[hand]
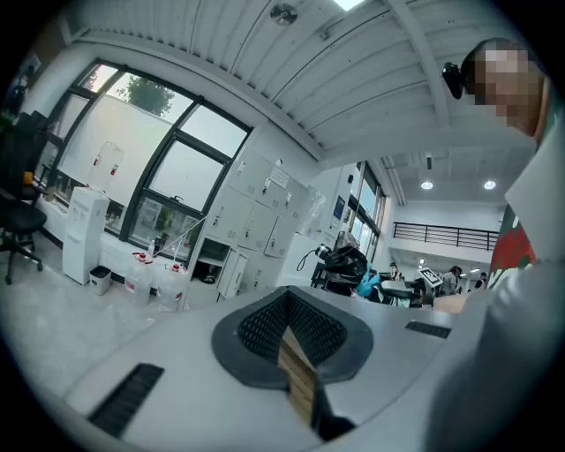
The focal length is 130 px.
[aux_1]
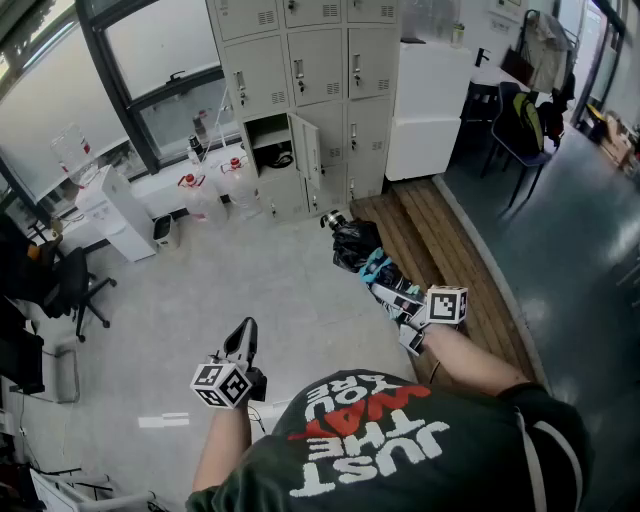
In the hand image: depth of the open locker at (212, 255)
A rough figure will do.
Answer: 134 cm.
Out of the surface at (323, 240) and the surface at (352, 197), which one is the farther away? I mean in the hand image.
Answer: The surface at (352, 197).
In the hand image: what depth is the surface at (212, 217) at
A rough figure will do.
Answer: 106 cm.
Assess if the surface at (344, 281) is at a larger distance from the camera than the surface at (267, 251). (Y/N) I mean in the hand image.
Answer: N.
